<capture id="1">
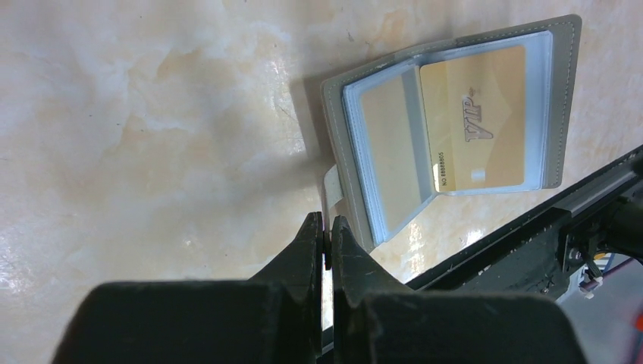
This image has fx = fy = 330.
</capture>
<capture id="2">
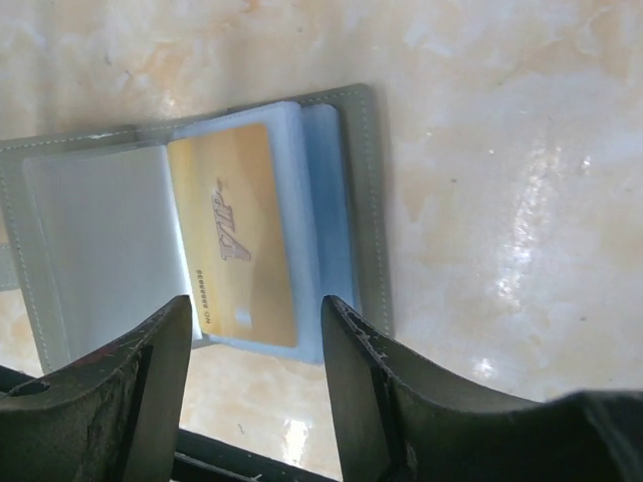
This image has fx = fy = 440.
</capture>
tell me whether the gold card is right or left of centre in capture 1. right
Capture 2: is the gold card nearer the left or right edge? left
